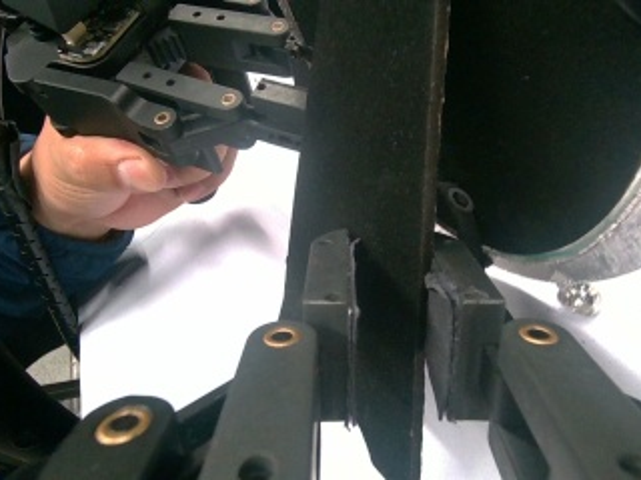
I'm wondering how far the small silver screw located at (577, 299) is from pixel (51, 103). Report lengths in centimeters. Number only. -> 20.9
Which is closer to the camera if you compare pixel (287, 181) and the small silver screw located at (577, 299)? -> small silver screw located at (577, 299)
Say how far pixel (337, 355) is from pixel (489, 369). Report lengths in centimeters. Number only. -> 2.4
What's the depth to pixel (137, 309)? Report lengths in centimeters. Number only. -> 27.0
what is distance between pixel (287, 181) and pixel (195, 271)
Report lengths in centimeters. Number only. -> 7.8
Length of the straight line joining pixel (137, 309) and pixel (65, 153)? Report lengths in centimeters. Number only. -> 10.8
